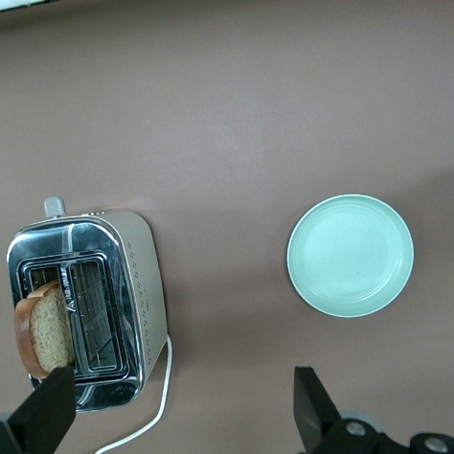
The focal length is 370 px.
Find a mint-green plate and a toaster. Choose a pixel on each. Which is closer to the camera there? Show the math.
Mint-green plate: pixel (351, 246), depth ≈ 60.2 cm
Toaster: pixel (99, 254), depth ≈ 44.7 cm
Compare the depths: 44.7 < 60.2
Answer: toaster
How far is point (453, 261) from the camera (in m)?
0.600
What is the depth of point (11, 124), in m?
0.620
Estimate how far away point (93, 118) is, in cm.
61.1
